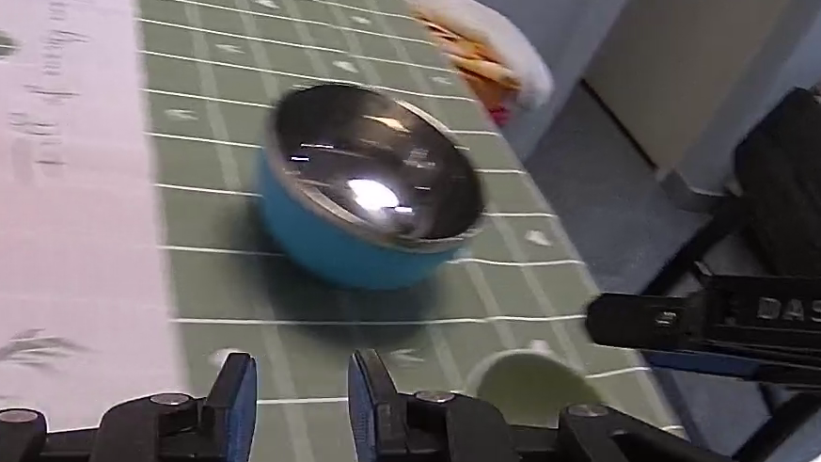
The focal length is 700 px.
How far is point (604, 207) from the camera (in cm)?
219.0
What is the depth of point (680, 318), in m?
0.20
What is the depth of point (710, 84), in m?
2.31
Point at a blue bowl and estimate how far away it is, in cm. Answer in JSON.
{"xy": [372, 195], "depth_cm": 40.3}
